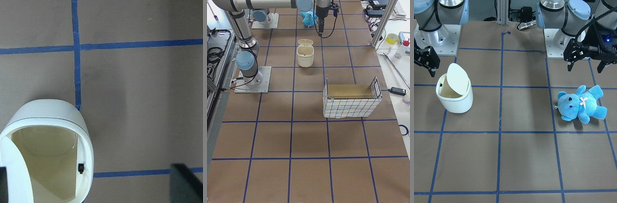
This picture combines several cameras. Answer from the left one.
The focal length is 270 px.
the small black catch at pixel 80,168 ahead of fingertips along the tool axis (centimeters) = 18
